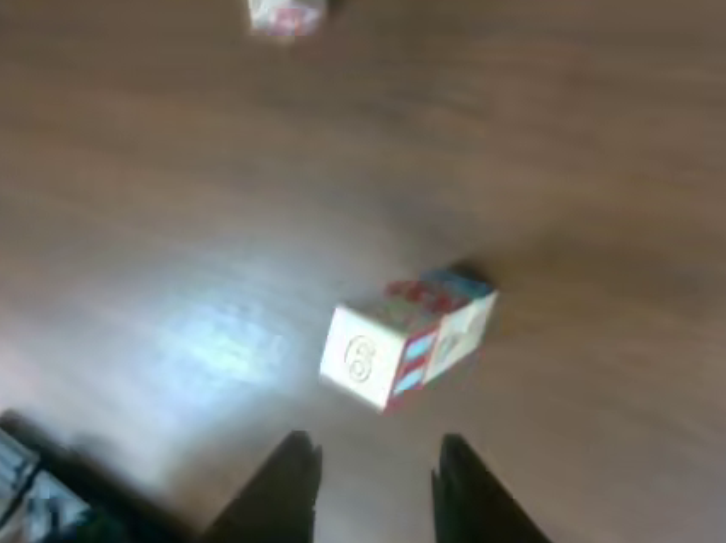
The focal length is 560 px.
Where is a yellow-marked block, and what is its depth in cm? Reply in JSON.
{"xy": [408, 337], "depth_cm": 19.0}
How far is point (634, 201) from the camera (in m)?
0.227
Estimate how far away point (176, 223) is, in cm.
37.0
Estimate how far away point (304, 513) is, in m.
0.085
